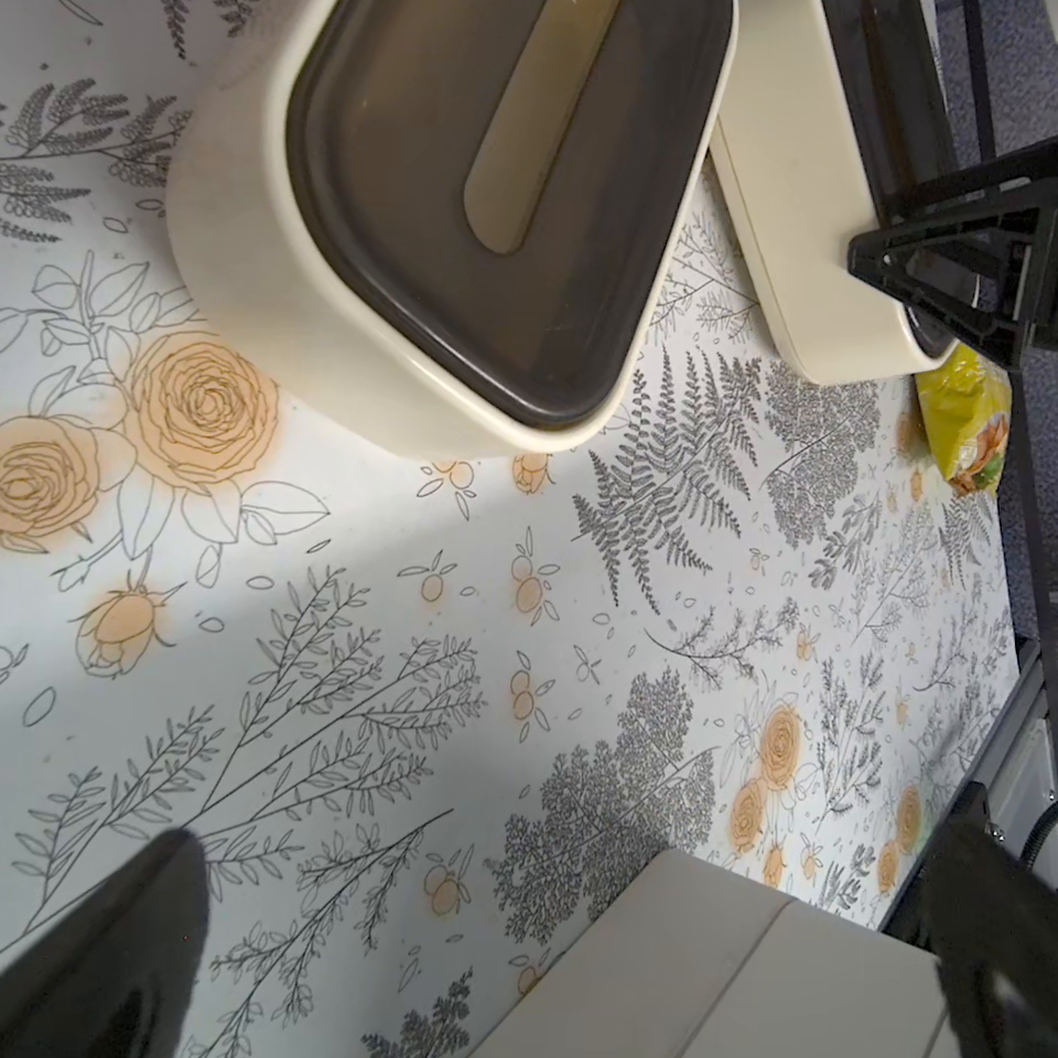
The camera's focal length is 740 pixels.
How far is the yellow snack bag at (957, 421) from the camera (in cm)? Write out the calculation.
True size ~ 6.3 cm
Edge pixels: (924, 427), (1009, 412)
Size in the image = sqrt((1009 - 924)**2 + (427 - 412)**2) = 86 px
Distance from the camera = focal length * true size / size in the image = 740 * 6.3 / 86 = 54.2 cm
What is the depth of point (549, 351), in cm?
19.2
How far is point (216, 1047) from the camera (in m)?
0.191
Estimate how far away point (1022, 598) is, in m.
0.718
